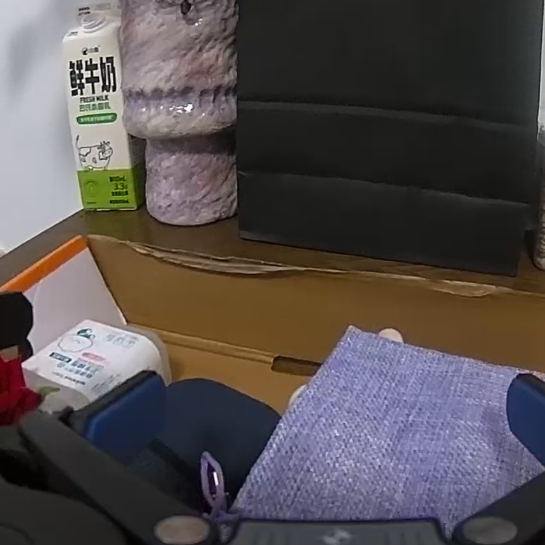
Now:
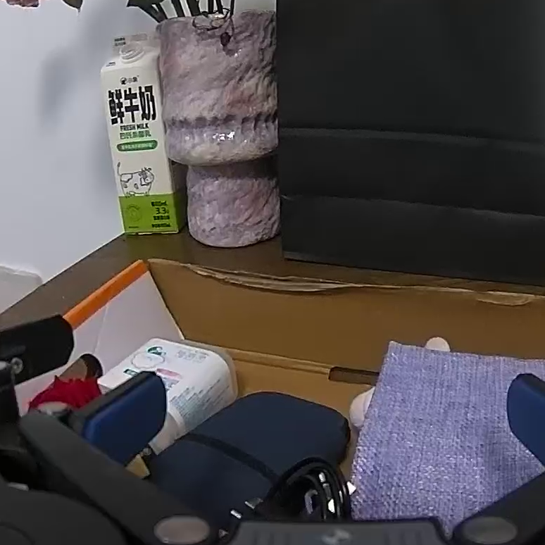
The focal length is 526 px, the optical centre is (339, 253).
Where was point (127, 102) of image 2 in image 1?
[87, 73]
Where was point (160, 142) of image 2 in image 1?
[120, 115]
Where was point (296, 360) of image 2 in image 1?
[237, 347]
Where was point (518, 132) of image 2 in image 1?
[490, 111]
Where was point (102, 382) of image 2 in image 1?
[26, 365]
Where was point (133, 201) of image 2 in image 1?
[91, 176]
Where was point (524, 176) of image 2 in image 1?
[495, 158]
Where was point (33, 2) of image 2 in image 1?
out of view
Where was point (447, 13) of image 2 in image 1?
out of view
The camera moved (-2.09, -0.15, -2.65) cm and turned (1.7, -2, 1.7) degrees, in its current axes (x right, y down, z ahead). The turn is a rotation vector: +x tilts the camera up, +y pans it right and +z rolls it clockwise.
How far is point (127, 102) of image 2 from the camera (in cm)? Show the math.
Match in image 1: (87, 73)
Lens distortion: too large to triangulate
Depth by eye ≈ 53.3 cm
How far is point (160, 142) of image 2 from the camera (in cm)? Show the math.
Match in image 1: (120, 115)
Lens distortion: too large to triangulate
Depth by eye ≈ 54.9 cm
